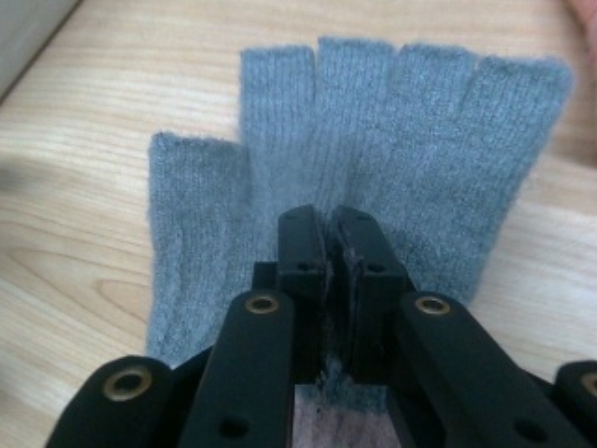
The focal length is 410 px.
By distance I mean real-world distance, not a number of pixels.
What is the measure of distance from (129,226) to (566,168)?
0.168 meters

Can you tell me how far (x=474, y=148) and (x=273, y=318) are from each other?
0.086m

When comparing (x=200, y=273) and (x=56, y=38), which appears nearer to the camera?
(x=200, y=273)

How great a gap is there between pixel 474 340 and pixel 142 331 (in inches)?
4.68

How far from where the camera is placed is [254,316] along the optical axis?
6.8 cm

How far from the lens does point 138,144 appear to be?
0.186m

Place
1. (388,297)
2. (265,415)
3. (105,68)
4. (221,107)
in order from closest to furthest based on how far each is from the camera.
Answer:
1. (265,415)
2. (388,297)
3. (221,107)
4. (105,68)

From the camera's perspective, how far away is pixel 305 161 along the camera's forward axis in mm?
131

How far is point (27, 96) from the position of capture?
0.710ft

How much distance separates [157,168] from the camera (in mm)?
141

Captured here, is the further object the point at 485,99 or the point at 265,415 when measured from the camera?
the point at 485,99

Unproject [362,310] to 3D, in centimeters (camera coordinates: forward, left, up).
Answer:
(7.6, -1.2, -1.6)

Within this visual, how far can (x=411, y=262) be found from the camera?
0.114 meters

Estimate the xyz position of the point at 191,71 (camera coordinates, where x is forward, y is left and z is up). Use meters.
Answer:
(0.203, 0.054, 0.077)

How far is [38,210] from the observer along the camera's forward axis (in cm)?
17.9

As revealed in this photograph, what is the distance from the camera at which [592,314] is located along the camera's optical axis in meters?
0.125

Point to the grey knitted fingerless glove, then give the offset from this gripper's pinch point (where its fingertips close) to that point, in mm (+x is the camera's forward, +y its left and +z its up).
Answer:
[374, 131], offset (18, -20, 36)

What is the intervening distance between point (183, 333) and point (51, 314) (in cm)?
7.3
